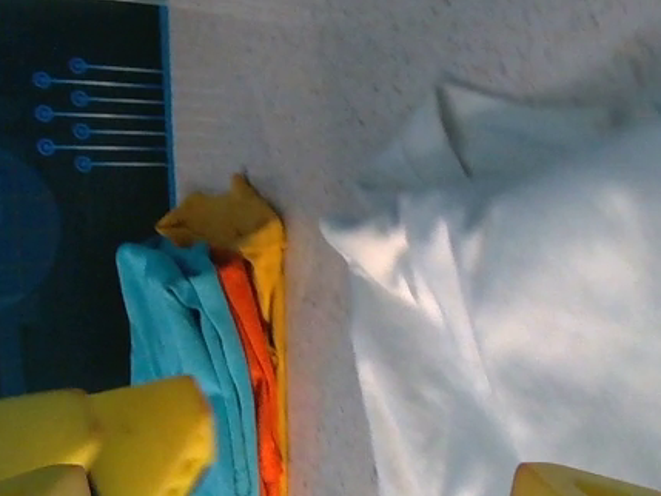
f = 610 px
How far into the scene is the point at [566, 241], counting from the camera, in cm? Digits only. 14.9
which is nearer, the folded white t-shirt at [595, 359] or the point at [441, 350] folded white t-shirt at [595, 359]
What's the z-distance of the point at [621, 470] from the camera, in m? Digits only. 0.148
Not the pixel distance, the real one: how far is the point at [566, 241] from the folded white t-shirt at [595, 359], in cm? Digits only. 3.0
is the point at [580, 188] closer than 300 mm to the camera Yep
